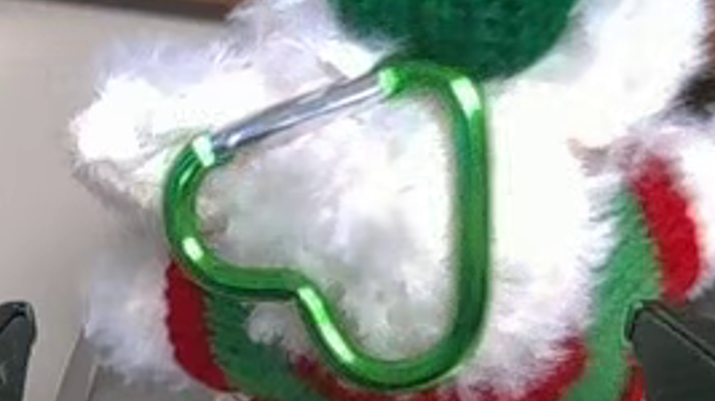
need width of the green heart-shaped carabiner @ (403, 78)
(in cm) Approximately 3.9 cm
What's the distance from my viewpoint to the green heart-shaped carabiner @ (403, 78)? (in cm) Approximately 12.7 cm
